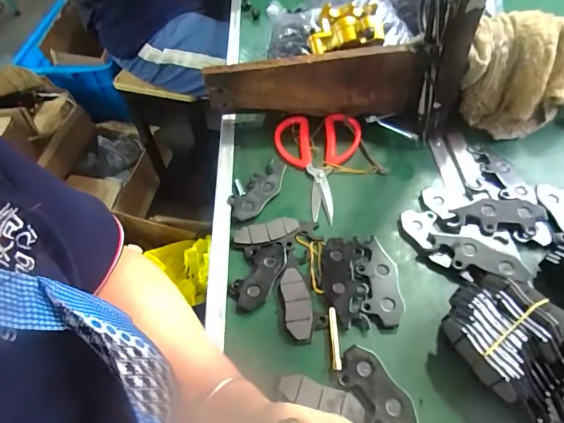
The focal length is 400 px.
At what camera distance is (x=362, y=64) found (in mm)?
475

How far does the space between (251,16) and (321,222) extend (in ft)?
1.58

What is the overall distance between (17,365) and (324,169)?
37.5 cm

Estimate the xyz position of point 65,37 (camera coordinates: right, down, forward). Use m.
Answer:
(-0.865, -0.696, 1.564)

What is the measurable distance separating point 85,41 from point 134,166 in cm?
60.6

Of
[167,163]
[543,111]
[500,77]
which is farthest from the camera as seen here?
[167,163]

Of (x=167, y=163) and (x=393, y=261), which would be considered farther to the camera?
(x=167, y=163)

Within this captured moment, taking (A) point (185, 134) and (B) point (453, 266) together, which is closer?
(B) point (453, 266)

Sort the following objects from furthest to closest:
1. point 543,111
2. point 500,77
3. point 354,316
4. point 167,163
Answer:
point 167,163
point 543,111
point 500,77
point 354,316

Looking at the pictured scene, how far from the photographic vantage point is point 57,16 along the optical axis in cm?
154.0

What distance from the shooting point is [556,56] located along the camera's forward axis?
448mm

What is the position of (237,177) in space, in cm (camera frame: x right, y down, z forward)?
(-5.4, -4.2, 49.0)

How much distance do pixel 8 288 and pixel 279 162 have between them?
1.195 ft

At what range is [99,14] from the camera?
0.93 metres

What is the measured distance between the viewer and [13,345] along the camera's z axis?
167 millimetres

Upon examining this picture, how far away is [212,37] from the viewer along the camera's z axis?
2.967 ft

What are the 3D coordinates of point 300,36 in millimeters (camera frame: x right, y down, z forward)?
(25, -239, 538)

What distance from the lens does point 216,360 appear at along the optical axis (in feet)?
0.96

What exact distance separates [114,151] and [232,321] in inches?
46.38

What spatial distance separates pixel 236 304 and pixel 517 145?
383 millimetres

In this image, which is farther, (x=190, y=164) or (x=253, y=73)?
(x=190, y=164)

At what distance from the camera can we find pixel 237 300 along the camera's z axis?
0.40m

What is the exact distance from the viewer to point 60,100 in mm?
1483
